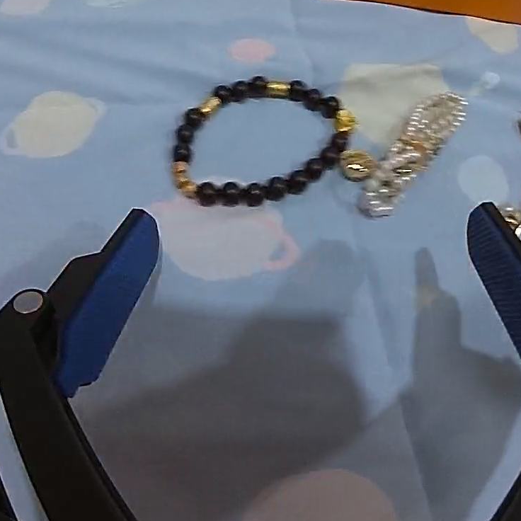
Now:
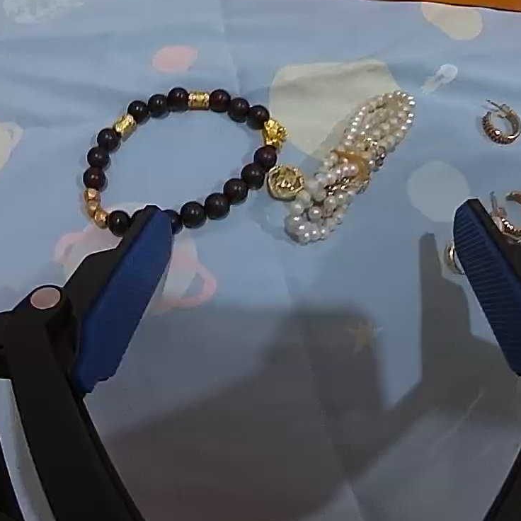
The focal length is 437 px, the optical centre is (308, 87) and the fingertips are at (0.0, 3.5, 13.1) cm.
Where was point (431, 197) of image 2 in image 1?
[477, 185]
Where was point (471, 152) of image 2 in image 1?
[509, 149]
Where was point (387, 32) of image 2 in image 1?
[438, 41]
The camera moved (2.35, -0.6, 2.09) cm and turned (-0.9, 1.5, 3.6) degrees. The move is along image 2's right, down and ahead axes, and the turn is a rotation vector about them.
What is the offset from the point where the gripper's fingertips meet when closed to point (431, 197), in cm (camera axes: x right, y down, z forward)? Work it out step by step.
In image 1: (477, 185)
Lens distortion: too large to triangulate
Depth ≈ 14.8 cm
Right of the camera ≈ 4.4 cm
Down from the camera ≈ 3.9 cm
From the fingertips = (right, down, depth) − fingertips = (4.4, 3.9, 14.8) − (0.0, 3.5, 13.1) = (4.4, 0.4, 1.7) cm
Would the fingertips close on that exact spot? no
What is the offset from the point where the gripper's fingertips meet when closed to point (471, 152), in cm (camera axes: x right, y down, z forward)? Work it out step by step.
In image 1: (509, 149)
Lens distortion: too large to triangulate
Depth ≈ 16.2 cm
Right of the camera ≈ 6.4 cm
Down from the camera ≈ 2.5 cm
From the fingertips = (right, down, depth) − fingertips = (6.4, 2.5, 16.2) − (0.0, 3.5, 13.1) = (6.4, -1.0, 3.1) cm
Would the fingertips close on that exact spot? no
